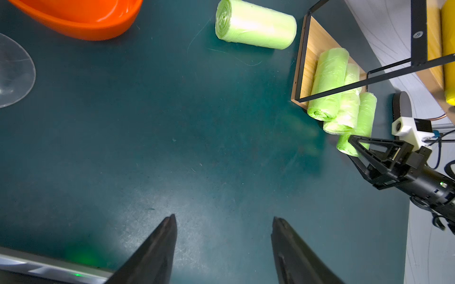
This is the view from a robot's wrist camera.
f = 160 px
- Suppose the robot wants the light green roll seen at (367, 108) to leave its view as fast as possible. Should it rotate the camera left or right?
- Left.
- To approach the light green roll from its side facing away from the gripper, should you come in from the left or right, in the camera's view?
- Right.
